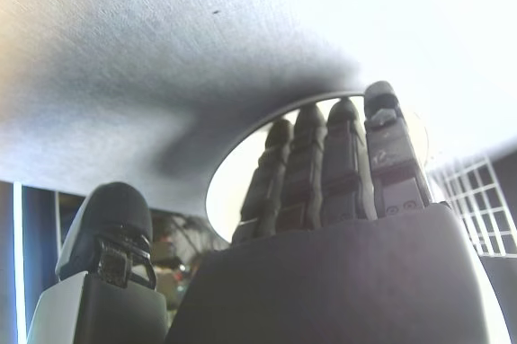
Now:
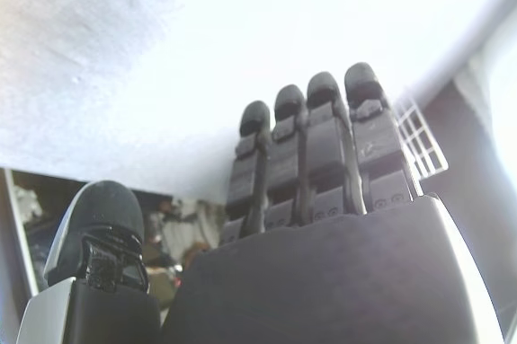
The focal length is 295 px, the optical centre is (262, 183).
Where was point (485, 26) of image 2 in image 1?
out of view
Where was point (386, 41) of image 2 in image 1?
[497, 128]
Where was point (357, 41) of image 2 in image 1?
[470, 126]
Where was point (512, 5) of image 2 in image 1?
out of view
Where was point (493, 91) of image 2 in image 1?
out of view
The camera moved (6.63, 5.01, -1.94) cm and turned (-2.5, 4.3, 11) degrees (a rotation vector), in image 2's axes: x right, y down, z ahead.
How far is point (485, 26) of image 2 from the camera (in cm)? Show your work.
Same point in image 1: out of view, so can't triangulate
Estimated depth ≈ 42.2 cm
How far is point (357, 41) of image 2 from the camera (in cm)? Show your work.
Same point in image 1: (470, 126)
Lens distortion: small
Corrected for the turn = (470, 126) rotated by (2.5, -4.3, -11) degrees = (426, 80)
Parallax in x = 426 − 357 = 69 px
Pixels from centre = 426 − 262 = 164 px
Depth = (focal length × move right − pixels from centre × move ahead) / parallax = (295 × 6.63 − 164 × (-1.94)) / 69 = (1955.85 − (-318.16)) / 69 = 2274.01 / 69 = 33.0 cm
